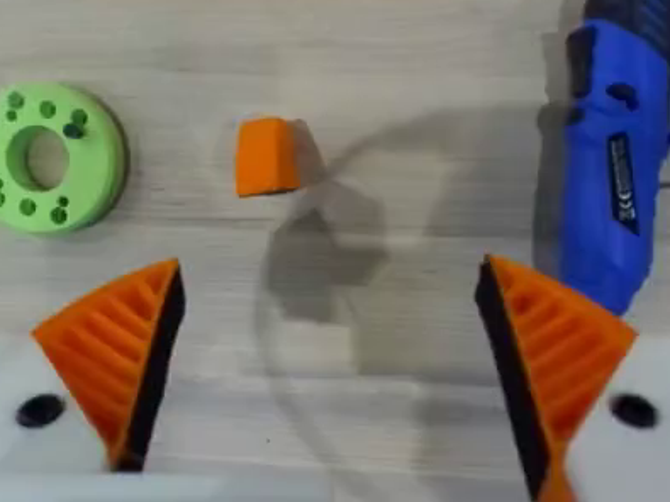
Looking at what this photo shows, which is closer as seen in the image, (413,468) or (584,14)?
(584,14)

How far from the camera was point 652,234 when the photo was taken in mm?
322

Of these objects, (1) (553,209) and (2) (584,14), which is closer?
(2) (584,14)

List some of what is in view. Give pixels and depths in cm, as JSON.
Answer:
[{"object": "blue screwdriver", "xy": [626, 119], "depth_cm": 31.2}]

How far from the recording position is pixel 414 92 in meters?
0.36

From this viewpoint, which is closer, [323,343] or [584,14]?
[584,14]

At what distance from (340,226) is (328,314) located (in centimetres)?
5.4

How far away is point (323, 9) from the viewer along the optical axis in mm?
354

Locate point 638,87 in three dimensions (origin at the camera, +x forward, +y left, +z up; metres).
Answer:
(0.311, -0.150, 0.081)

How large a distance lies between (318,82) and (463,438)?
22.9cm

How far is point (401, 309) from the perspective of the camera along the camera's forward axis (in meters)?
0.37

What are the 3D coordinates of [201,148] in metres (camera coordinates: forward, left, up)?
(0.367, 0.080, 0.061)

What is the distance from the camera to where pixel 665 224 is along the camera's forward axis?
0.36 meters

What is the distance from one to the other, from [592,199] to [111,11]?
290mm

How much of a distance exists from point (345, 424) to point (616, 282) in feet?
0.57

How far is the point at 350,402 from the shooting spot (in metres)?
0.38

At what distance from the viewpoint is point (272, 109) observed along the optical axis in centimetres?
36.2

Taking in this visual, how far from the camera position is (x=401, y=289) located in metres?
0.37
